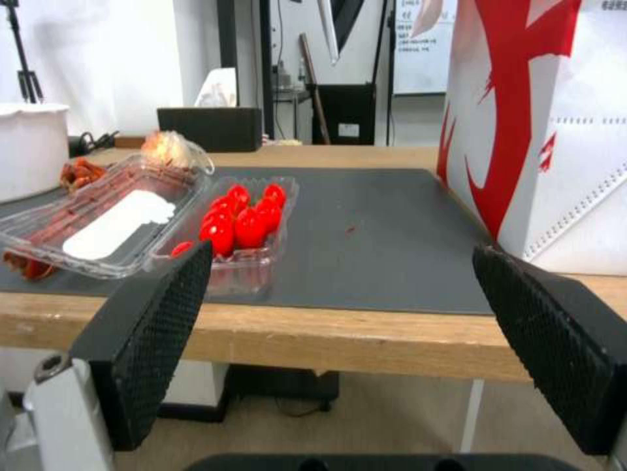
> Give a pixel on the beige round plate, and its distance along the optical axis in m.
This image doesn't seem to have a beige round plate in it.
> Pixel (381, 228) — depth?
0.350 m.
